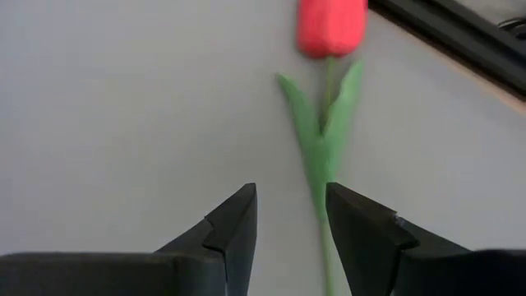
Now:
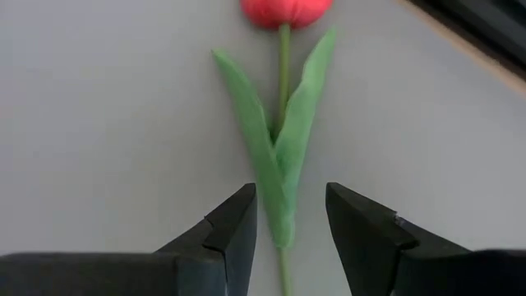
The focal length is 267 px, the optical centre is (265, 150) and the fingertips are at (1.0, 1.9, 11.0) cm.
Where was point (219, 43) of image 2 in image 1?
[278, 68]
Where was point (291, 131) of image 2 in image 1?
[334, 129]
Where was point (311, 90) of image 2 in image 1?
[346, 101]
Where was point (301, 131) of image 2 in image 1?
[340, 130]
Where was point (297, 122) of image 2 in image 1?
[337, 123]
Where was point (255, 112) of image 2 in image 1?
[308, 114]
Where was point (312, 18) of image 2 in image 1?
[349, 51]
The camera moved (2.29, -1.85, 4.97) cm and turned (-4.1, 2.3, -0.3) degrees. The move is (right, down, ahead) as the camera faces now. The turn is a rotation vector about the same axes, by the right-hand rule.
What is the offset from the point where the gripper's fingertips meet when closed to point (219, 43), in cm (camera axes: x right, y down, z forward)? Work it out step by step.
Same point in image 1: (278, 68)
Lens distortion: small
Without the rotation = (278, 68) rotated by (4.1, -2.3, 0.3) degrees = (268, 47)
Shift in x = 268 - 219 = 49 px
Pixels from centre = 268 - 265 = 3 px
Depth = (focal length * move right - pixels from centre * move ahead) / shift = (267 * 2.29 - 3 * 4.97) / 49 = (611.43 - 14.91) / 49 = 596.52 / 49 = 12.2 cm
Right of the camera = (x - centre x) * depth / focal length = (219 - 265) * 12.2 / 267 = -2.1 cm
Down from the camera = (y - centre y) * depth / focal length = (43 - 150) * 12.2 / 267 = -4.9 cm
From the fingertips = (right, down, depth) - fingertips = (-2.1, -4.9, 12.2) - (1.0, 1.9, 11.0) = (-3.1, -6.8, 1.2) cm
Between the fingers? no
